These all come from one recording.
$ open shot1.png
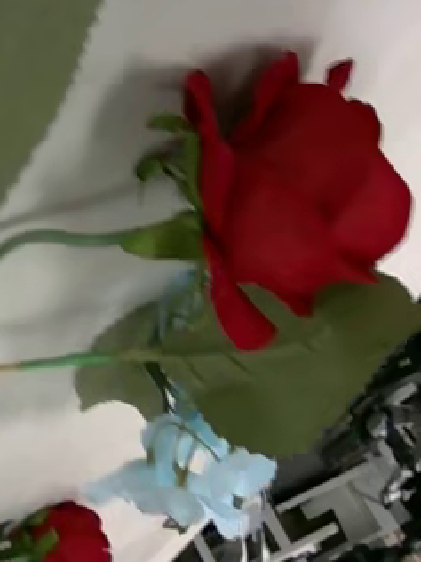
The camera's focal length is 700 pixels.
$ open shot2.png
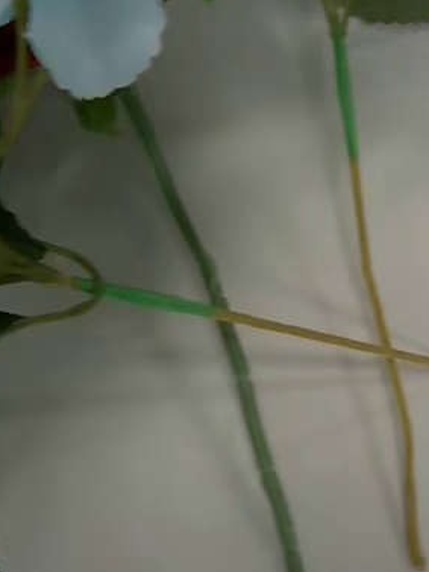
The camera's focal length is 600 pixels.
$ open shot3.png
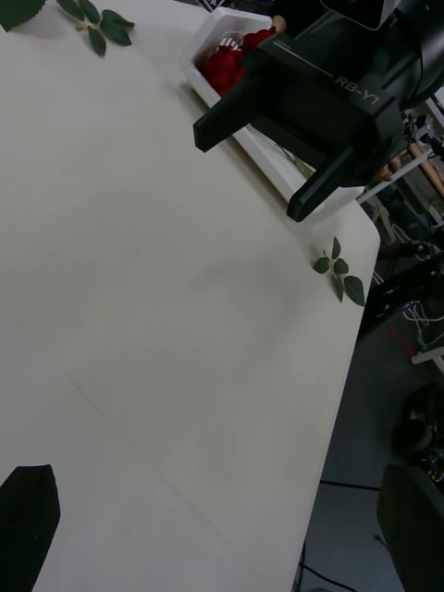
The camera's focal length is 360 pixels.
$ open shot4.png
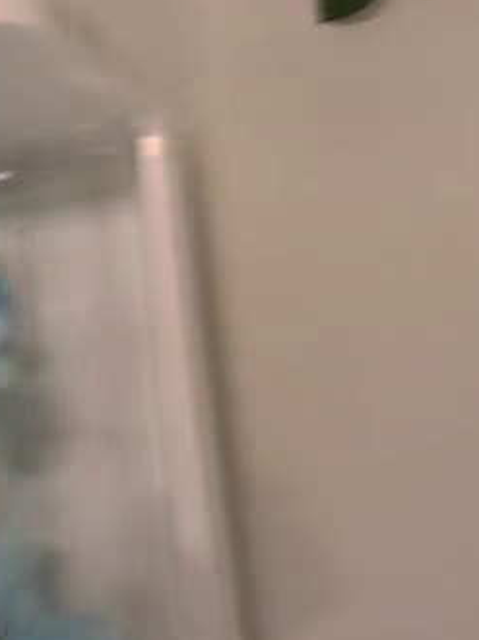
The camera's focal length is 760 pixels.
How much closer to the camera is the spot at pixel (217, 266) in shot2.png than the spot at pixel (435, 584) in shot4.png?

5 inches

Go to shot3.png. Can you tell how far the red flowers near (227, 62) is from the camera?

23 inches

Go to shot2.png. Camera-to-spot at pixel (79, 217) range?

8 inches

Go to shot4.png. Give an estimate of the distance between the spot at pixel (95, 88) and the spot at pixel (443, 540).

9 inches

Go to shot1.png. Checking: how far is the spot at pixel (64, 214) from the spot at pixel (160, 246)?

2 inches

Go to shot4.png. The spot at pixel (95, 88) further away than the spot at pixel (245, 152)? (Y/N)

N

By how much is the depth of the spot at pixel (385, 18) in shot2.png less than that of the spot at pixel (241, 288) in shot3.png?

9 inches

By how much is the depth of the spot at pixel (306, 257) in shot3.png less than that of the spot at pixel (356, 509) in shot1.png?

215 inches

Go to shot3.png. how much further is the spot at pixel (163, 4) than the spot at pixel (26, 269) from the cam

17 inches

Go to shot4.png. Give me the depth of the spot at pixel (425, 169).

13 inches

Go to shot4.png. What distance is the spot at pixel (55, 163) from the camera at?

13 inches

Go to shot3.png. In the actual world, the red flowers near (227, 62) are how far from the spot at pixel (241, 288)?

15 inches

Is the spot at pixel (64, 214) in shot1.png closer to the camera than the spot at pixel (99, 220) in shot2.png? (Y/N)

N

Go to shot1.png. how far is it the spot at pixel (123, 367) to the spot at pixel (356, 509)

245 inches

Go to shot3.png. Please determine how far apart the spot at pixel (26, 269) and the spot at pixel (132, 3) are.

24 inches

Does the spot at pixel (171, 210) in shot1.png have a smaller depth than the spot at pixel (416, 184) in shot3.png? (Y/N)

Y

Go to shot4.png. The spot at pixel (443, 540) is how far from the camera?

13 inches

